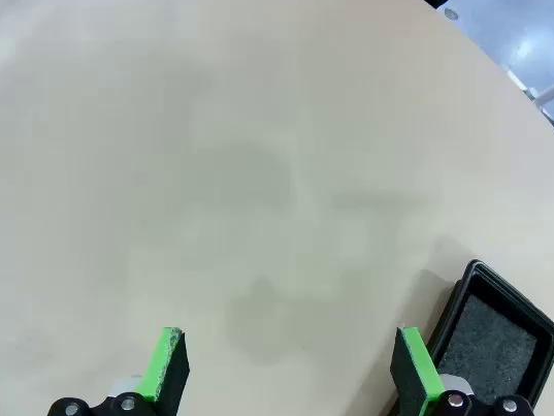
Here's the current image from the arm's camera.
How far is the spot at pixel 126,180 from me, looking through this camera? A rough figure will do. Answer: 10 inches
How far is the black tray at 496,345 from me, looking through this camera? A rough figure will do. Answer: 10 inches
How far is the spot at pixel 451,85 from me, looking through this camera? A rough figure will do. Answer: 12 inches
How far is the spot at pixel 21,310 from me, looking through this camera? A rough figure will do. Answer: 9 inches
